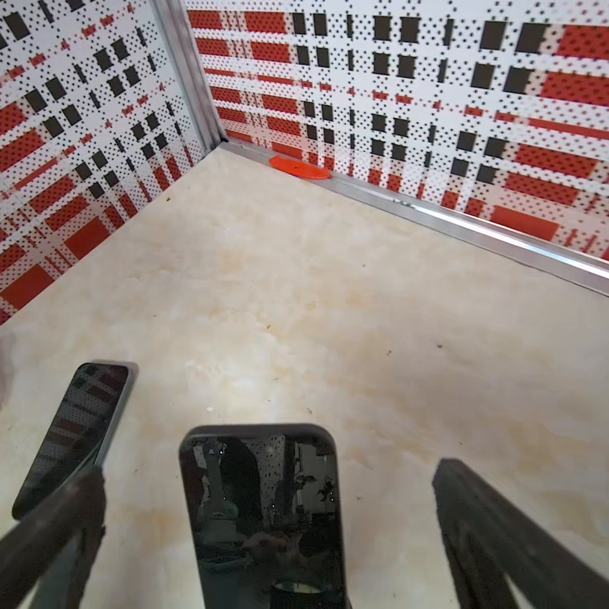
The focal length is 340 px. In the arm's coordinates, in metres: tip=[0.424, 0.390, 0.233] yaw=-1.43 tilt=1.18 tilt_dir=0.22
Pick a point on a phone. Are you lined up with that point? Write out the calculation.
Phone: pixel (259, 472)
Going straight down, the gripper lands at: (298, 535)
Offset right in the image ≈ -0.013 m
Offset up in the image ≈ 0.019 m
Image right, in the arm's axes = (cos(yaw), sin(yaw)) = (cos(-1.43), sin(-1.43)) = (0.140, -0.990)
Image up, in the arm's axes = (-sin(yaw), cos(yaw)) = (0.990, 0.140)
Move = offset right × image right + offset up × image up = -0.013 × (0.140, -0.990) + 0.019 × (0.990, 0.140) = (0.017, 0.016) m
Target = tip + move = (0.424, 0.390) + (0.017, 0.016) = (0.441, 0.406) m
Distance to move = √(0.017² + 0.016²) = 0.023 m
Lined up (within 0.02 m)? 0.023 ≥ 0.02, so no
